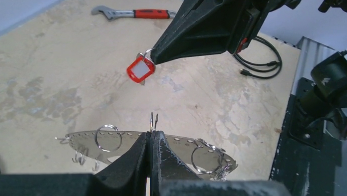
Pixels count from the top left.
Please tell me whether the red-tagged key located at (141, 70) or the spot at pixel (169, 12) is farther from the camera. The spot at pixel (169, 12)
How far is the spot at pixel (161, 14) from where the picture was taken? Approximately 65.3 cm
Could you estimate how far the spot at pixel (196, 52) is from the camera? Approximately 22.2 cm
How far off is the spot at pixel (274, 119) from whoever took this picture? Approximately 49.7 cm
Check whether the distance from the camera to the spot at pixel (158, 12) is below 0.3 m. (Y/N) N
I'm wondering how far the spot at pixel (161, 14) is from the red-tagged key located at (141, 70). Approximately 49.2 cm
